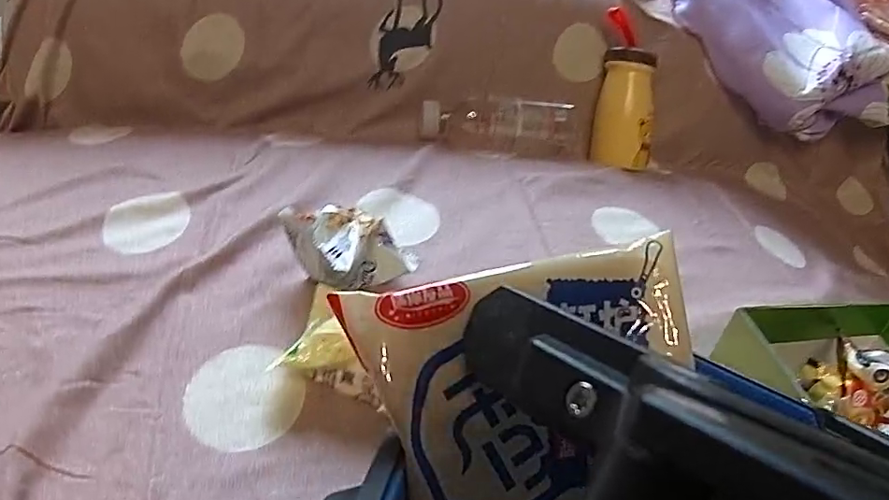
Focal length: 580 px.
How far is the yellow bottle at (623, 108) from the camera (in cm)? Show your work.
Physical size ≈ 6.6 cm
Opposite edges: (595, 106), (653, 111)
Size in the image = √((653 − 595)² + (111 − 106)²) = 58 px
Distance from the camera = focal length × physical size / size in the image = 580 × 6.6 / 58 = 66.0 cm
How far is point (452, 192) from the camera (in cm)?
48.7
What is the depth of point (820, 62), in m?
0.620
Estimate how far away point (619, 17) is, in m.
0.586
